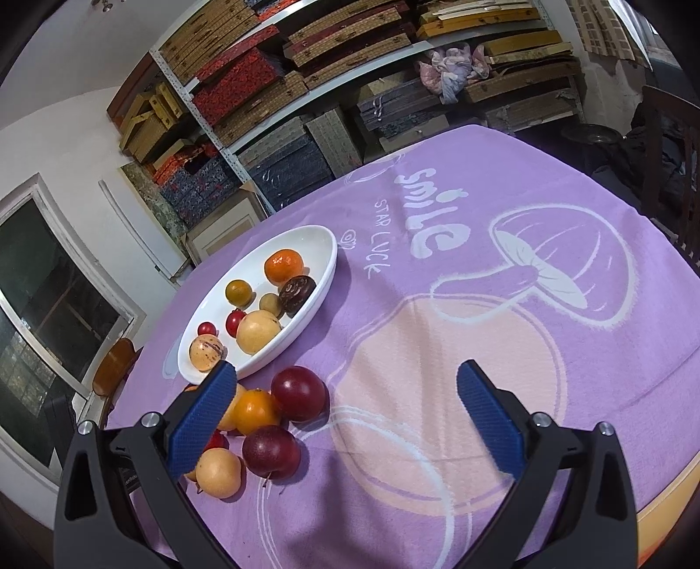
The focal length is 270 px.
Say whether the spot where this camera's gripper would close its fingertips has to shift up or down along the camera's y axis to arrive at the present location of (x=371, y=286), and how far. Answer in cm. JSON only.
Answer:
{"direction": "up", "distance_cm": 3.9}

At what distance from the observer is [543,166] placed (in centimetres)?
25.2

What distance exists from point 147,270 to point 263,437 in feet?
5.263

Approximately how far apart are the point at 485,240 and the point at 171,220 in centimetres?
183.8

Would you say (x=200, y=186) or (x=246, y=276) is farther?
(x=200, y=186)

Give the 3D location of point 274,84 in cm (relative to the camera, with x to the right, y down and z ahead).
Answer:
(-32.9, -94.4, 95.1)

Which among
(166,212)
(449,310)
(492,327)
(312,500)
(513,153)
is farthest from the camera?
(166,212)

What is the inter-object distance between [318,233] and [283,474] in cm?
27.8

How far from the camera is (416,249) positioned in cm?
26.6

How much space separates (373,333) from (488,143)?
0.400 metres

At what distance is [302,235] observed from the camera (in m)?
0.369

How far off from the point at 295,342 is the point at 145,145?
70.67 inches

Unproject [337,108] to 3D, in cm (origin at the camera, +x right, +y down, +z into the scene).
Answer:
(-4.2, -88.2, 110.9)

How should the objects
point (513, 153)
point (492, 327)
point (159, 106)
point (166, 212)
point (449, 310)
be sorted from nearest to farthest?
1. point (492, 327)
2. point (449, 310)
3. point (513, 153)
4. point (159, 106)
5. point (166, 212)

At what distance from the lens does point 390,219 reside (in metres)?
0.339

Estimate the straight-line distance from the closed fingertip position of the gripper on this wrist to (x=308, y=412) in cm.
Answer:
6.4

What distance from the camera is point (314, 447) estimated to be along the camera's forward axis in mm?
163

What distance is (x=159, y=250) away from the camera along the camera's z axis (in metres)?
1.365

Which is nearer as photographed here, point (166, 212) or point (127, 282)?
point (127, 282)

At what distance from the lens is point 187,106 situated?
1.063 metres

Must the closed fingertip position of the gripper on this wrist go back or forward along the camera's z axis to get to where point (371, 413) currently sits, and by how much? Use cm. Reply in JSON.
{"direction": "forward", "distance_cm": 3.3}

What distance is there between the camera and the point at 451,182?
0.332 meters

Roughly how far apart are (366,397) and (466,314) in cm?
9.2

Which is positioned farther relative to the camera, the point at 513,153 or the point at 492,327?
the point at 513,153

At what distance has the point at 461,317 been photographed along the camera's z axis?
0.591 feet

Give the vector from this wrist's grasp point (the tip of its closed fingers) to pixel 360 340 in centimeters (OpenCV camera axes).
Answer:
(1.1, 0.5, 8.6)

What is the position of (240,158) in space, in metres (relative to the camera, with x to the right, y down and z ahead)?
(-0.568, -0.701, 1.254)
